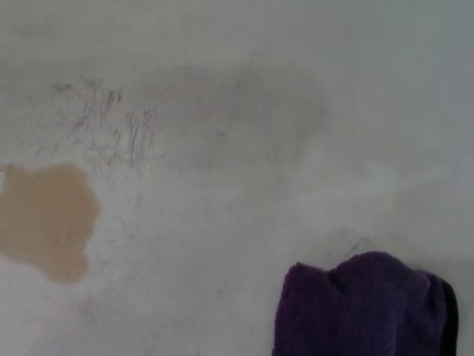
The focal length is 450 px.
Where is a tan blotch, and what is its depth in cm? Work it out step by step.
Position in the image: (49, 218)
Opposite edges: (50, 165), (50, 278)
Size in pixels = 278 - 165 = 113 px
Real size ≈ 6.3 cm
Depth = focal length × real size / size in pixels = 450 × 6.3 / 113 = 25.1 cm
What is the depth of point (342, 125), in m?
0.256
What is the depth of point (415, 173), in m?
0.243
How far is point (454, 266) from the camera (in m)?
0.222
